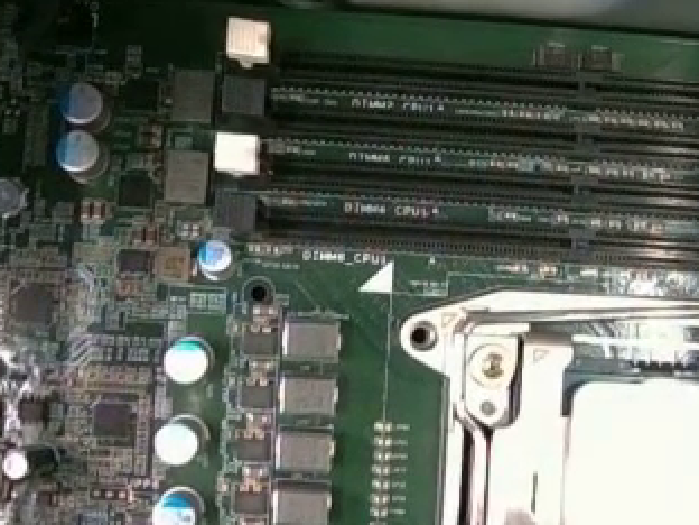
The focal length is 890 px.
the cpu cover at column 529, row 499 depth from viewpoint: 16.3 centimeters.
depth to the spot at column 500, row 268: 17.3 centimeters.
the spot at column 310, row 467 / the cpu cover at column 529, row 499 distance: 4.1 centimeters.
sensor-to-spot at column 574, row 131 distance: 17.4 centimeters.
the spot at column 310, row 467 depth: 16.2 centimeters.
